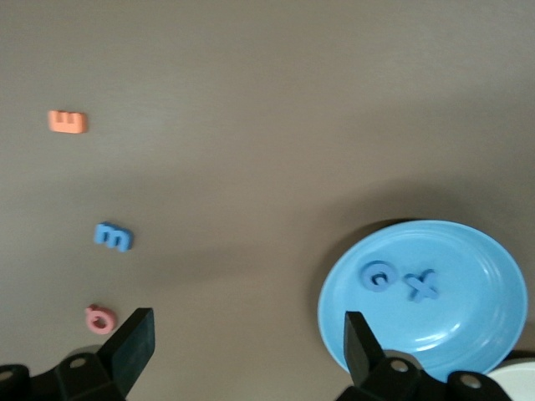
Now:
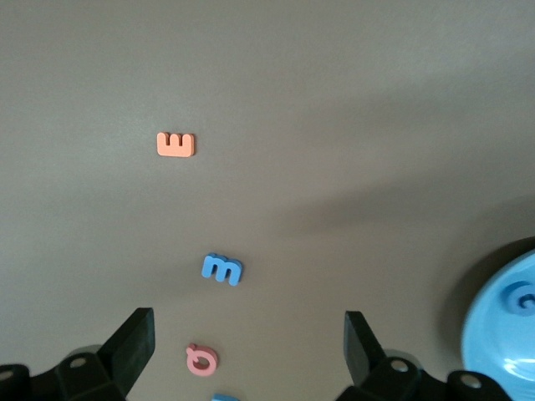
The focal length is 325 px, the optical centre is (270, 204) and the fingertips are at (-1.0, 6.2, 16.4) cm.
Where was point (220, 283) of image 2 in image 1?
[111, 249]
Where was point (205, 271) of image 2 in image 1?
[97, 238]
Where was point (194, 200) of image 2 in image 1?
[86, 174]
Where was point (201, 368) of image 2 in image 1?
[99, 326]
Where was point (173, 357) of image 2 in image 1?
[74, 317]
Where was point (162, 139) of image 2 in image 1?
[55, 117]
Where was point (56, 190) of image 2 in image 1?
out of view
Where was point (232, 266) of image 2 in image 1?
[122, 234]
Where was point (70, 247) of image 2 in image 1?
out of view
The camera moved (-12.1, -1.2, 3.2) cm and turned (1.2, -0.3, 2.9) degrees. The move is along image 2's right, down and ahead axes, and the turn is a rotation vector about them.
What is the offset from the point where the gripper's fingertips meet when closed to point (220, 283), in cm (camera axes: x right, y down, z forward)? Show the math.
Match in image 1: (111, 249)
Lens distortion: small
With the camera's turn undone = (111, 249) rotated by (-1.2, 0.3, -2.9) degrees = (115, 264)
Shift in x = 115 - 220 = -105 px
Pixels from centre = 115 - 270 = -155 px
Depth = (focal length · move right - pixels from centre · move ahead) / shift = (325 · (-12.1) - (-155) · 3.2) / (-105) = (-3932.5 - (-496)) / (-105) = -3436.5 / (-105) = 32.7 cm
Right of the camera = (x - centre x) · depth / focal length = (220 - 270) · 32.7 / 325 = -5.0 cm
Down from the camera = (y - centre y) · depth / focal length = (283 - 204) · 32.7 / 325 = 7.9 cm
From the fingertips = (right, down, depth) - fingertips = (-5.0, 7.9, 32.7) - (-1.0, 6.2, 16.4) = (-4.0, 1.7, 16.3) cm
If I closed now, would that point be between the fingertips? no
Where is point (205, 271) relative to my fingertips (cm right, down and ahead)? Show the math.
Match in image 1: (97, 238)
Lens distortion: small
With the camera's turn undone = (97, 238) rotated by (-1.2, 0.3, -2.9) degrees = (101, 253)
Shift in x = 101 - 205 = -104 px
Pixels from centre = 101 - 270 = -169 px
Depth = (focal length · move right - pixels from centre · move ahead) / shift = (325 · (-12.1) - (-169) · 3.2) / (-104) = (-3932.5 - (-540.8)) / (-104) = -3391.7 / (-104) = 32.6 cm
Right of the camera = (x - centre x) · depth / focal length = (205 - 270) · 32.6 / 325 = -6.5 cm
Down from the camera = (y - centre y) · depth / focal length = (271 - 204) · 32.6 / 325 = 6.7 cm
From the fingertips = (right, down, depth) - fingertips = (-6.5, 6.7, 32.6) - (-1.0, 6.2, 16.4) = (-5.5, 0.5, 16.2) cm
If I closed now, would that point be between the fingertips? no
